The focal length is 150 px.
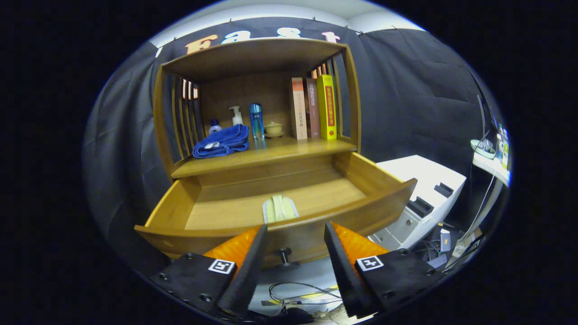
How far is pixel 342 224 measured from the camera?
0.663 ft

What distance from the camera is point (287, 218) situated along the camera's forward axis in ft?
1.037

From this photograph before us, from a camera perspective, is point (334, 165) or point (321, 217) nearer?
point (321, 217)

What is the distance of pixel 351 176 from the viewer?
0.435 metres

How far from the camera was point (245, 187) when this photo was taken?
1.505ft

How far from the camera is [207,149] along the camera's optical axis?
1.363ft

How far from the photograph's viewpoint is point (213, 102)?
1.827ft

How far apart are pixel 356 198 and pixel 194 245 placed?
386 millimetres

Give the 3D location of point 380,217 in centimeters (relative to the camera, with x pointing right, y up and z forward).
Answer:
(17.0, -10.9, 23.5)

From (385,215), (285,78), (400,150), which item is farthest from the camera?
(400,150)

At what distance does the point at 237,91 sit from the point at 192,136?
1.044ft

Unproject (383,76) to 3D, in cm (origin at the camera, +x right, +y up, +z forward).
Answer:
(73.2, 85.9, 78.6)

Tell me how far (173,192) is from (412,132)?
1657 mm

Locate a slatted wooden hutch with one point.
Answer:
[253,56]

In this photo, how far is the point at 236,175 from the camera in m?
0.474

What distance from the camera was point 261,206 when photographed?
37.2 centimetres

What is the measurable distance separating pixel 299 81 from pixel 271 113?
0.775 feet

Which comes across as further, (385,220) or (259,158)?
(259,158)
